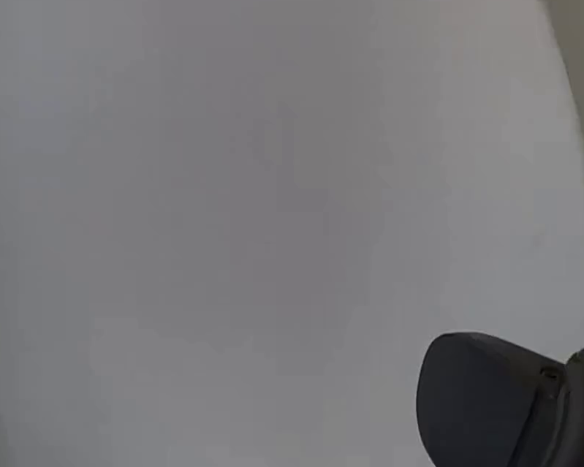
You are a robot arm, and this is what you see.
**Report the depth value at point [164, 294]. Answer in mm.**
1348 mm

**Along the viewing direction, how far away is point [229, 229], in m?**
1.236 m

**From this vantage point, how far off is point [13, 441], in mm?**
1837 mm

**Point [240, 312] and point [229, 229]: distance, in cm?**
25.7 cm

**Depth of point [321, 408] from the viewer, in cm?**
120.6 cm

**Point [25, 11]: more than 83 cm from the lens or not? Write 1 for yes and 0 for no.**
1

